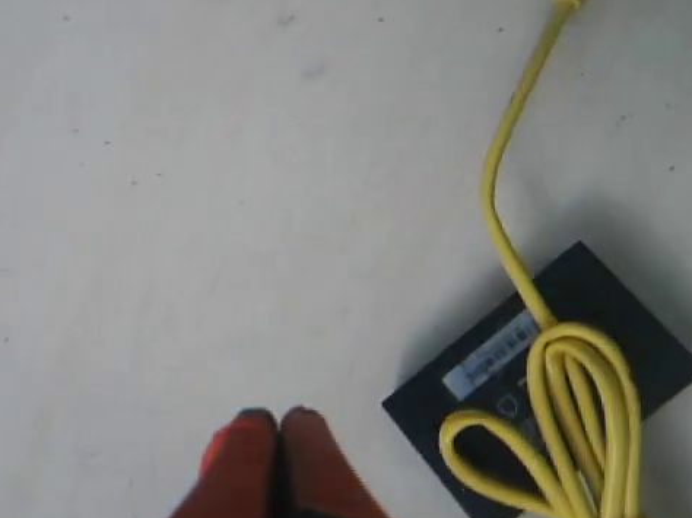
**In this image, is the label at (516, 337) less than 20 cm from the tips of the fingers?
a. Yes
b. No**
a

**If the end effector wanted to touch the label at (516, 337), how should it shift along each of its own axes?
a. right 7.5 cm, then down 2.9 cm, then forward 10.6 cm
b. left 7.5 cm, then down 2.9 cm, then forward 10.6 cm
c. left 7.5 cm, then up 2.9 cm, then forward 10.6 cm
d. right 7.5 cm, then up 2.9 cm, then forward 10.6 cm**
a

